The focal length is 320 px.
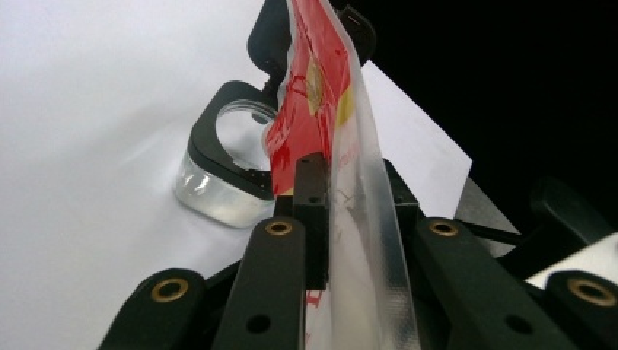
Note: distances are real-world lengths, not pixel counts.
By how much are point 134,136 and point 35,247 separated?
102 millimetres

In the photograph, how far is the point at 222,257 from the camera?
0.247 metres

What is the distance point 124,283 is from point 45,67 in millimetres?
181

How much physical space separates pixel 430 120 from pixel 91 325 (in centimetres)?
45.7

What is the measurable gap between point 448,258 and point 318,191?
1.47 inches

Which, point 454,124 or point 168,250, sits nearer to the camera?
point 168,250

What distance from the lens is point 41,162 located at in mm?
216

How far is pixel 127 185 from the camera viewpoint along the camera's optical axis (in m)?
0.236

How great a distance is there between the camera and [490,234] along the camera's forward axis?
1.314 meters

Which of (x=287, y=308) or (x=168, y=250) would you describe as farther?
(x=168, y=250)

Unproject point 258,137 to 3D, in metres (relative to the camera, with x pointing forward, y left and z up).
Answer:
(0.314, 0.048, 0.036)

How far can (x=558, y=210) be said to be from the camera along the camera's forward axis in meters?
0.366

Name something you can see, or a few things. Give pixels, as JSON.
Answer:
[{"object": "pouch", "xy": [343, 168]}]

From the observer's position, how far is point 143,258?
220 mm

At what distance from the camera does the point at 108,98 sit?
0.258m

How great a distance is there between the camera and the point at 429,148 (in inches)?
17.27

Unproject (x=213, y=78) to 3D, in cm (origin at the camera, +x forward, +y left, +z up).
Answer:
(31.9, 9.5, 9.7)
